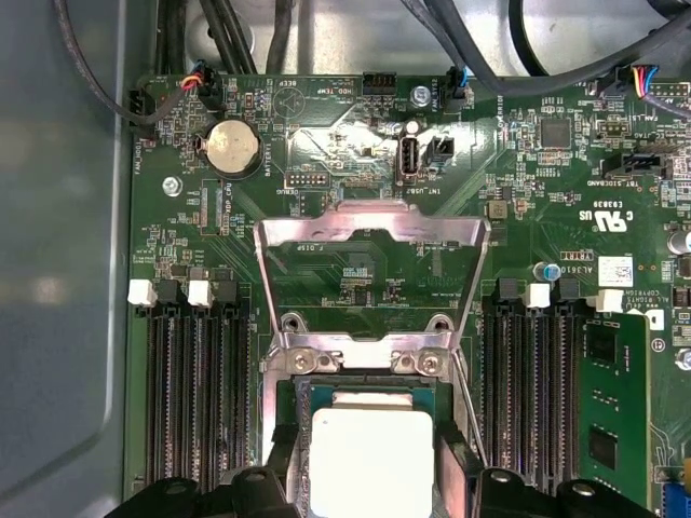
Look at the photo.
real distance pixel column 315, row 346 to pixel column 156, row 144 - 9.9 cm
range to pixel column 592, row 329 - 14.7 cm
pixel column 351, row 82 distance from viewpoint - 16.4 cm
